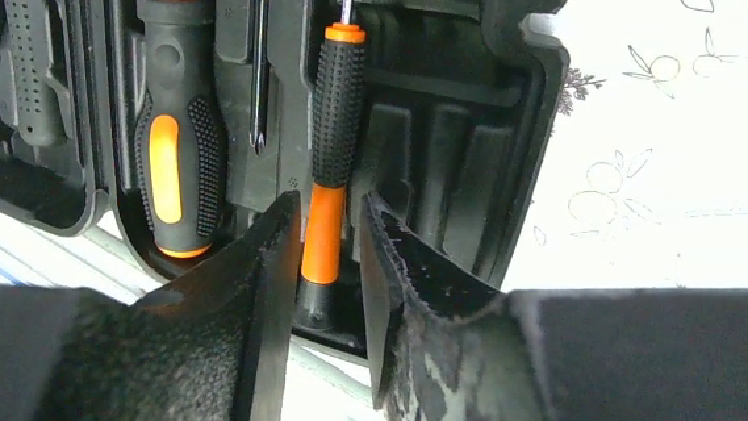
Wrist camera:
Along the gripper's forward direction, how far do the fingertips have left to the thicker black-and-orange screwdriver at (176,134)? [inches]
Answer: 1.2in
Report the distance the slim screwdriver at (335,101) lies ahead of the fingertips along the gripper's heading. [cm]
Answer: 1.9cm
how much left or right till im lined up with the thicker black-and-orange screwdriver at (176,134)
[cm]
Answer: left by 5.2cm
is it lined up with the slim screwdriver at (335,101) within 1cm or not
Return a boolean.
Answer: false
